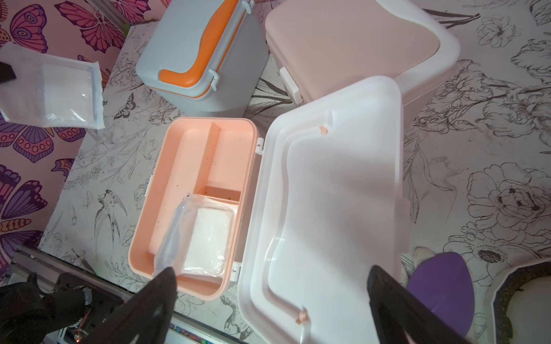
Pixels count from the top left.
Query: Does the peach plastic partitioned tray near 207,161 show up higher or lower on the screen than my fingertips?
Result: higher
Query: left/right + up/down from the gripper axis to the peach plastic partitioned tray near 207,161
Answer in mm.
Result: left: 97 and down: 34
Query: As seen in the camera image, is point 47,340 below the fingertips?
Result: yes
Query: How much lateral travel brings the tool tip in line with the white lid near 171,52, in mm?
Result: left: 169
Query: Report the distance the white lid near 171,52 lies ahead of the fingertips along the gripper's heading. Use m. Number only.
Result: 0.31
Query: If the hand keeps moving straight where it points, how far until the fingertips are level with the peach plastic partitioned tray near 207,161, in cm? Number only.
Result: 20
